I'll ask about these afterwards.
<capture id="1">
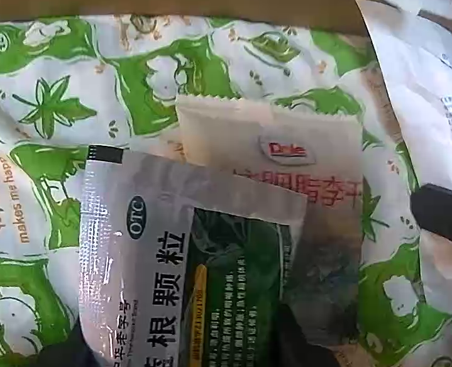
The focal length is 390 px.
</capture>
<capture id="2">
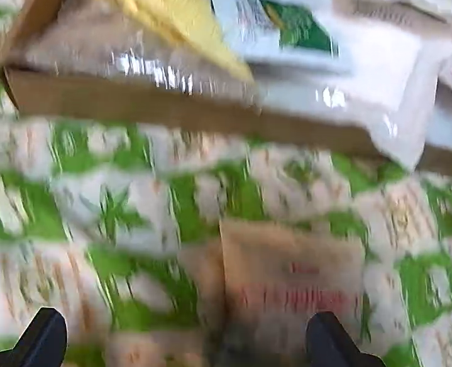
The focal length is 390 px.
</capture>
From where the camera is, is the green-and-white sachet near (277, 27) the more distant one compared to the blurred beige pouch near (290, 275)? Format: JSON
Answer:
{"estimate": true}
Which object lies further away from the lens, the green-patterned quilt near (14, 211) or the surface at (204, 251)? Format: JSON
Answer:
{"estimate": "surface at (204, 251)"}
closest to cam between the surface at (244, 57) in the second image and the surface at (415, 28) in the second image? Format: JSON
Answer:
{"estimate": "surface at (244, 57) in the second image"}
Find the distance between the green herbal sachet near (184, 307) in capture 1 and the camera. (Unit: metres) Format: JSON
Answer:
{"estimate_m": 0.089}
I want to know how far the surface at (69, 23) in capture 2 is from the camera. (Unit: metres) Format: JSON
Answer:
{"estimate_m": 0.157}
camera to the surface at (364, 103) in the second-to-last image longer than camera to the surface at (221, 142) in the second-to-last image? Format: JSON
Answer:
{"estimate": true}
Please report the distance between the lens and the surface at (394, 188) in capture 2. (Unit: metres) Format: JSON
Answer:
{"estimate_m": 0.203}
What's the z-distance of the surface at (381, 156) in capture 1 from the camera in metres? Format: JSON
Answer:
{"estimate_m": 0.149}
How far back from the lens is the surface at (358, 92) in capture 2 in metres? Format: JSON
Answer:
{"estimate_m": 0.186}
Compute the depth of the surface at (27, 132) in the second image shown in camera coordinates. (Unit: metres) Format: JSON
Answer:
{"estimate_m": 0.164}
